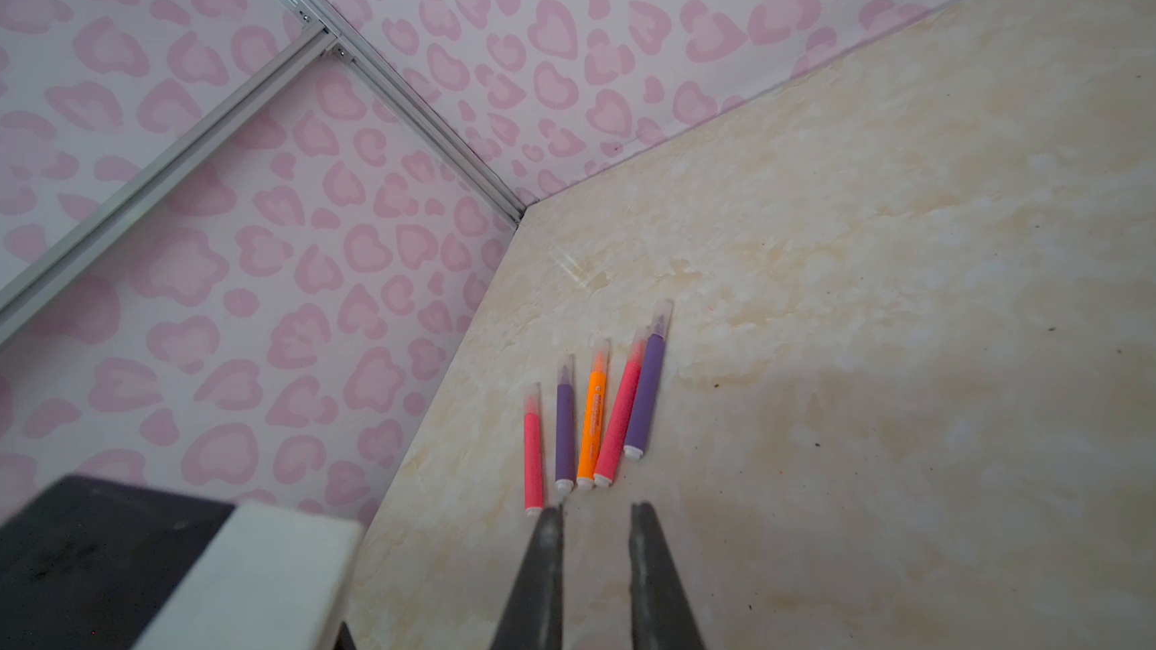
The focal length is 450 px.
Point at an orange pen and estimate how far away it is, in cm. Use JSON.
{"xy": [593, 425], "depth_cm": 38.8}
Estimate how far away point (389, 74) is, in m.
0.730
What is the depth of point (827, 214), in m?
0.367
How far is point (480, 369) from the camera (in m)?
0.594
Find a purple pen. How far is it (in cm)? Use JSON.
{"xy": [651, 372], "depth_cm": 37.9}
